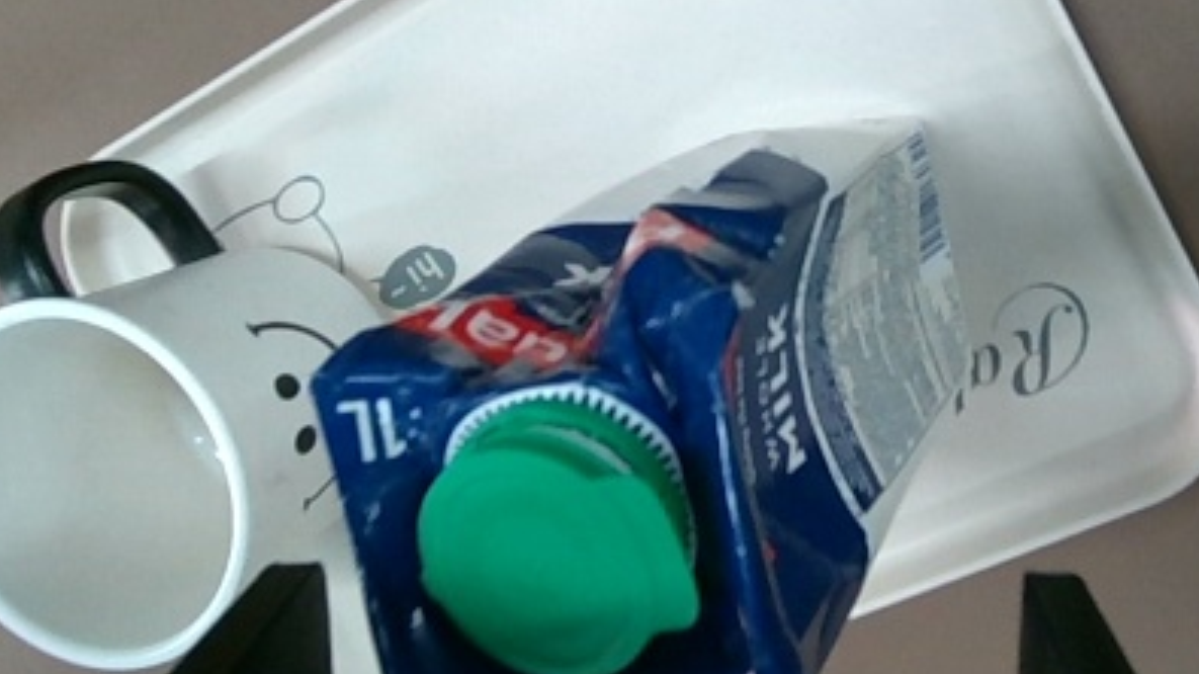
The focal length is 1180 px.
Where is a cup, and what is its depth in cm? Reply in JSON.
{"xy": [125, 456], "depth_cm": 33.5}
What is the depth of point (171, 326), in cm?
28.0
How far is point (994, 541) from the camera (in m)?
0.32
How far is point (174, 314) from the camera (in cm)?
28.8
